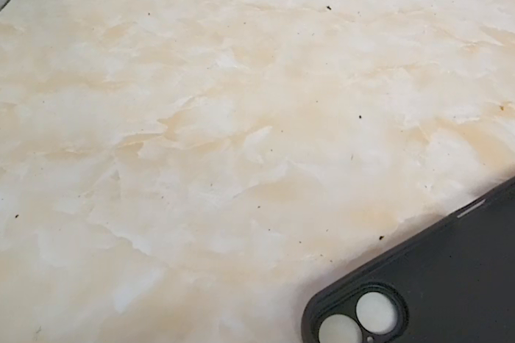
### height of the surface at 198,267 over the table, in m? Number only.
0.00

